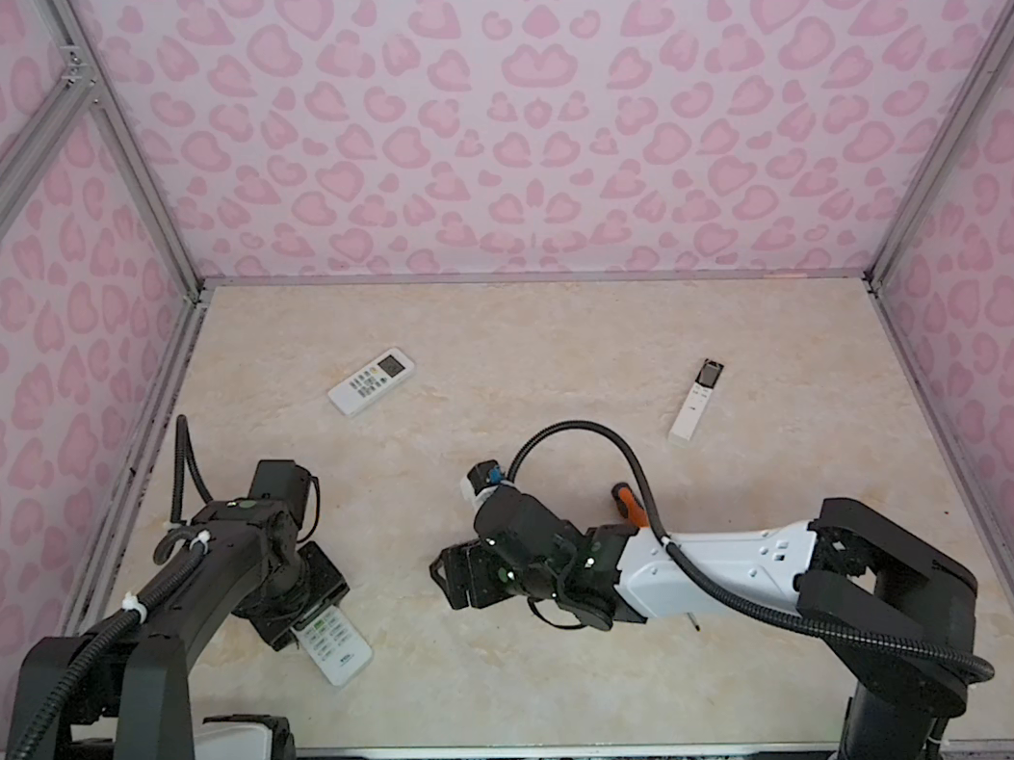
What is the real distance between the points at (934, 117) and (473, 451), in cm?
82.4
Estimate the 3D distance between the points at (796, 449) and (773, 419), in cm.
5.3
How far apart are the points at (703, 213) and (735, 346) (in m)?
0.223
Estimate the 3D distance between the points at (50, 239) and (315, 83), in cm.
39.3
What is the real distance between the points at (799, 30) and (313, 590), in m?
0.922
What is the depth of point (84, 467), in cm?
97.6
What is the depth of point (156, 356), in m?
1.170
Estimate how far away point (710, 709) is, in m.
0.809
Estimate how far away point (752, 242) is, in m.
1.226
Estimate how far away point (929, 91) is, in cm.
101.6
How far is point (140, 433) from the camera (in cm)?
108.6
